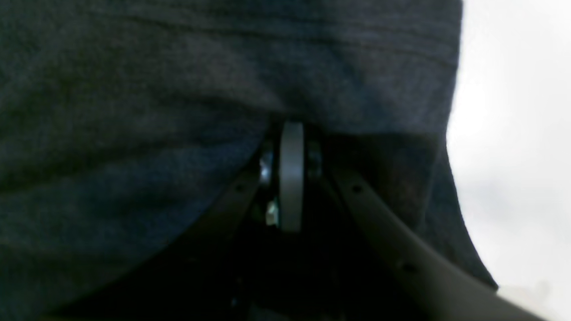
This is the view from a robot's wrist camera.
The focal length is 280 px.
Input: What's the as-the-crow-flies distance from the spot at pixel (x=491, y=59) to the spot at pixel (x=564, y=187), in centimeters? Number only.
Output: 5.5
Input: Estimate, in the real 3D scene, the distance from the spot at pixel (x=532, y=244) to the spot at pixel (x=297, y=161). Report lengths in centimeters. Number only.
Output: 10.1
Input: How far does the camera sit from the spot at pixel (x=530, y=225), in centimeters? Number only.
Output: 10.3
Input: From where this photo was taken, how far away is the spot at pixel (x=532, y=244), in centimeters? Number only.
Output: 10.4
Input: From this vantage point, how far off is the spot at pixel (x=501, y=227), in centimeters? Number only.
Output: 10.6
Input: Along the viewing direction, how far away is the spot at pixel (x=563, y=230), in centimeters? Number only.
Output: 10.0
Input: Find the distance between the spot at pixel (x=530, y=225) and the spot at pixel (x=501, y=227). Report lengths in centimeters. Number only.
Output: 1.0
Input: i need the depth for the spot at pixel (x=491, y=59)
Report lengths in centimeters. Number only.
Output: 9.5
